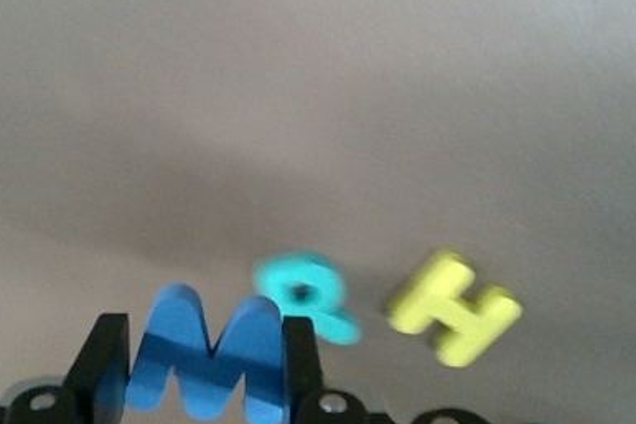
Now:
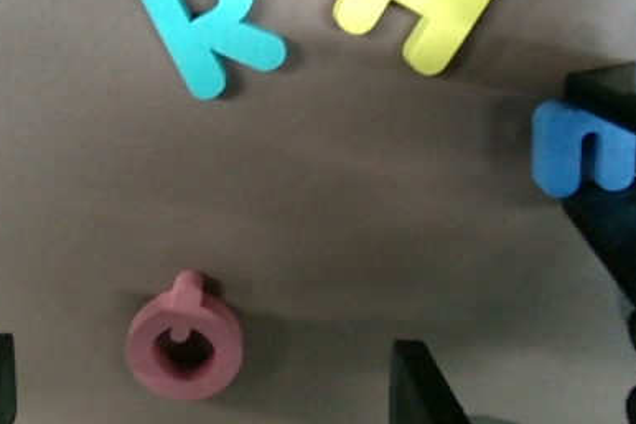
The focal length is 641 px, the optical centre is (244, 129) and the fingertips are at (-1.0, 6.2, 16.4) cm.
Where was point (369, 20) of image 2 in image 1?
[419, 327]
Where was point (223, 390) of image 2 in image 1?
out of view
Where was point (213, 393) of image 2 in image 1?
out of view
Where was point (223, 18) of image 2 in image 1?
[317, 310]
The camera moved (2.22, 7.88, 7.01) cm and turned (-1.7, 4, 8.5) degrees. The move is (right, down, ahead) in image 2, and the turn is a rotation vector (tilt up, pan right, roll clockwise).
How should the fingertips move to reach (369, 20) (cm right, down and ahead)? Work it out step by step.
Match in image 1: (419, 327)
Lens distortion: small
Without the rotation = (419, 327) rotated by (1.7, -4, -8.5) degrees = (396, 279)
Disparity in y = 279 − 20 = 259 px
Pixels from centre = 279 − 129 = 150 px
Depth = (focal length × move down − pixels from centre × move ahead) ÷ disparity = (641 × 7.88 − 150 × 7.01) ÷ 259 = (5051.08 − 1051.5) ÷ 259 = 3999.58 ÷ 259 = 15.4 cm
Right of the camera = (x − centre x) × depth ÷ focal length = (369 − 244) × 15.4 ÷ 641 = 3.0 cm
Down from the camera = (y − centre y) × depth ÷ focal length = (20 − 129) × 15.4 ÷ 641 = -2.6 cm
From the fingertips = (right, down, depth) − fingertips = (3.0, -2.6, 15.4) − (-1.0, 6.2, 16.4) = (4.0, -8.8, -1.0) cm
Between the fingers? no
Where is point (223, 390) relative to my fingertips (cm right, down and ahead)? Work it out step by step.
Match in image 1: out of view, so can't triangulate
Estimated depth ≈ 19.0 cm
Right of the camera = (x − centre x) × depth ÷ focal length = (223 − 244) × 19.0 ÷ 641 = -0.6 cm
Down from the camera = (y − centre y) × depth ÷ focal length = (390 − 129) × 19.0 ÷ 641 = 7.7 cm
From the fingertips = (right, down, depth) − fingertips = (-0.6, 7.7, 19.0) − (-1.0, 6.2, 16.4) = (0.4, 1.5, 2.6) cm
Between the fingers? no
